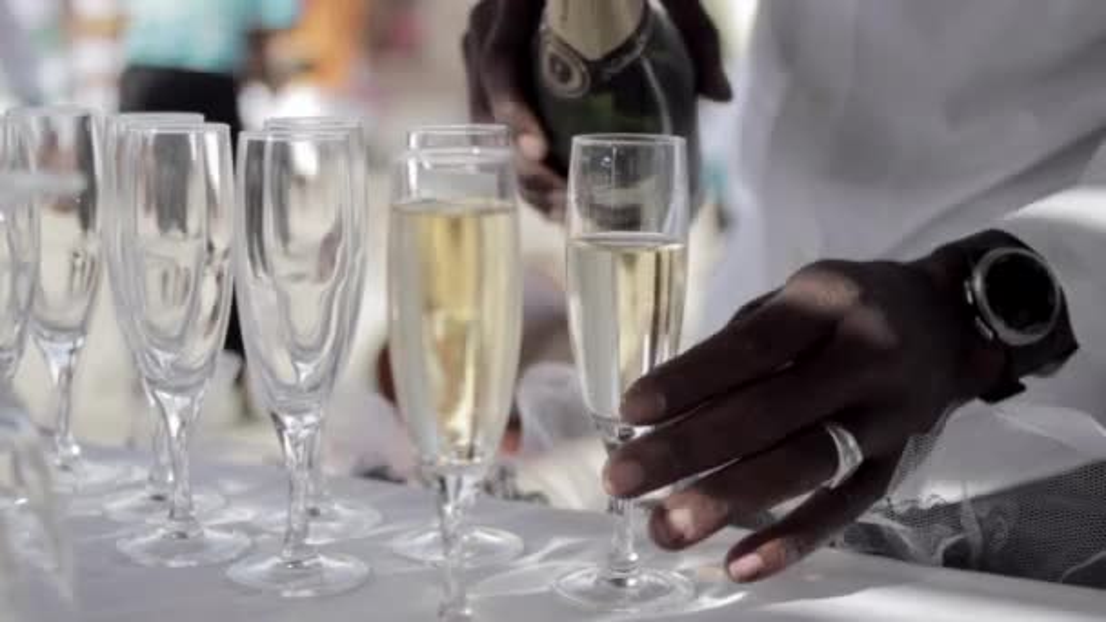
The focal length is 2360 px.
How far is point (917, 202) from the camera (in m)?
1.265
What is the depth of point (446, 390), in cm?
79.3
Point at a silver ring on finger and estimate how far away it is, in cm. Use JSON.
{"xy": [843, 453], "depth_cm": 91.0}
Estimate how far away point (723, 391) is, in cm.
88.1
